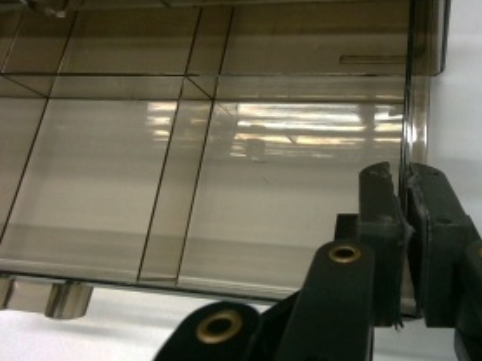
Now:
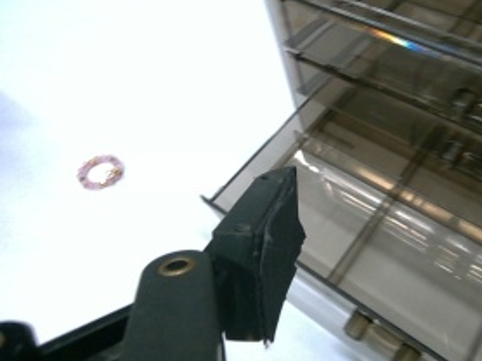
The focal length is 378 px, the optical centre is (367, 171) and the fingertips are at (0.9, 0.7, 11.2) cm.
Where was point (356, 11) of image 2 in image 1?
out of view
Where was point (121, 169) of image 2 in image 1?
out of view
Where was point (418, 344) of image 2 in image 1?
[70, 279]
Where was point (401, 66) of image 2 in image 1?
out of view
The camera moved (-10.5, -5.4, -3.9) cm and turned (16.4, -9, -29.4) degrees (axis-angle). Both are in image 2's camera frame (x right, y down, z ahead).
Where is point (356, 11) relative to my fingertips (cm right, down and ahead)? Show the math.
Match in image 1: out of view, so can't triangulate
Depth by eye ≈ 15.7 cm
Right of the camera = (x − centre x) × depth ÷ focal length = (356 − 367) × 15.7 ÷ 378 = -0.5 cm
Down from the camera = (y − centre y) × depth ÷ focal length = (11 − 171) × 15.7 ÷ 378 = -6.6 cm
From the fingertips = (right, down, depth) − fingertips = (-0.5, -6.6, 15.7) − (0.9, 0.7, 11.2) = (-1.4, -7.3, 4.5) cm
Is that point where the fingertips would close? no
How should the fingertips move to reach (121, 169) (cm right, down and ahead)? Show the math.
Match in image 1: out of view, so can't triangulate
Depth by eye ≈ 24.5 cm
Right of the camera ≈ -16.1 cm
Down from the camera ≈ -0.1 cm
From the fingertips = (right, down, depth) − fingertips = (-16.1, -0.1, 24.5) − (0.9, 0.7, 11.2) = (-17.0, -0.8, 13.3) cm
Is that point where the fingertips would close? no
